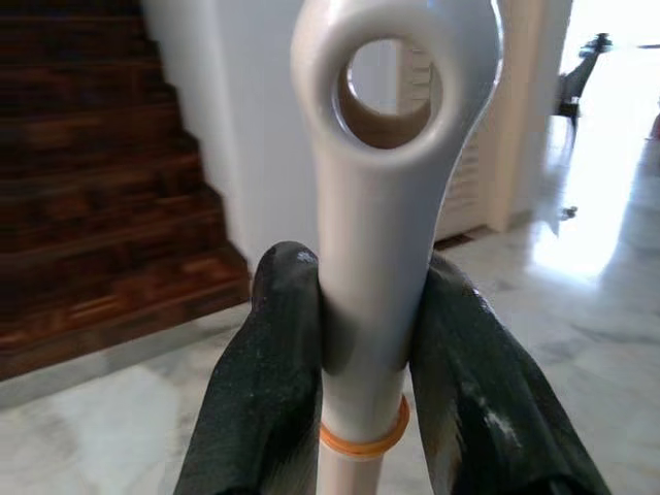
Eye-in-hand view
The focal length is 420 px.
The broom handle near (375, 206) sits 6 centimeters from the camera.
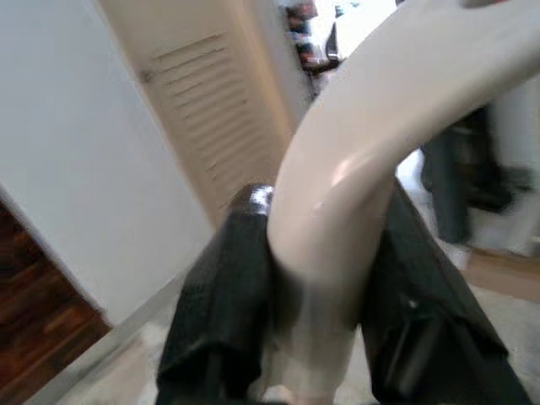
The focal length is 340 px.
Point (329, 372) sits 9 centimeters from the camera.
